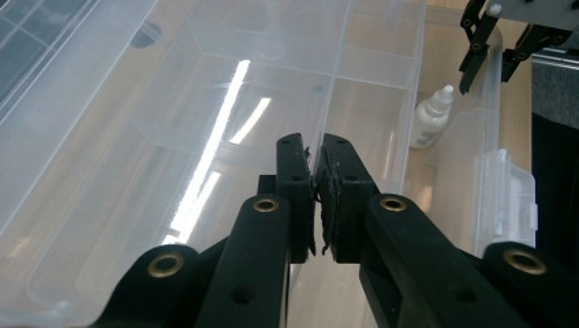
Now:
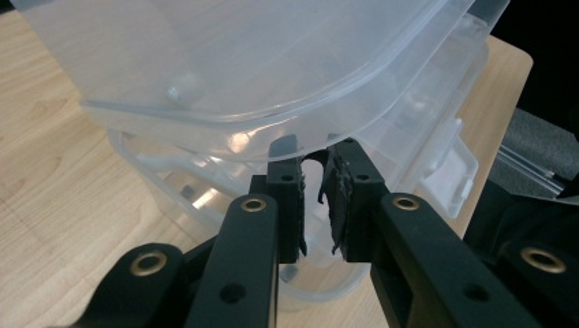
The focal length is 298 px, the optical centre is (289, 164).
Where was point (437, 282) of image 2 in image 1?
on the gripper
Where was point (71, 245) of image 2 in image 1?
out of view
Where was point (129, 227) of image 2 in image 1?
out of view
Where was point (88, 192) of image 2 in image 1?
out of view
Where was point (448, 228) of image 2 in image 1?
on the gripper
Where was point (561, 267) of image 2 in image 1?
on the gripper
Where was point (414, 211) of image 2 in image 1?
on the gripper
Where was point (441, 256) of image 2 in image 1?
on the gripper
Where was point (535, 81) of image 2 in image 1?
out of view
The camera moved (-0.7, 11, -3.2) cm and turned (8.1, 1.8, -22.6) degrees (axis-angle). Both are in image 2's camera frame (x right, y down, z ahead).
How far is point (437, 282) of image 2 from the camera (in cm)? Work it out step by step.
Match in image 1: it moves with the camera, so can't triangulate
Depth ≈ 5.2 cm
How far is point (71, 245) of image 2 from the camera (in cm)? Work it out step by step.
Match in image 1: out of view, so can't triangulate
Depth ≈ 24.1 cm
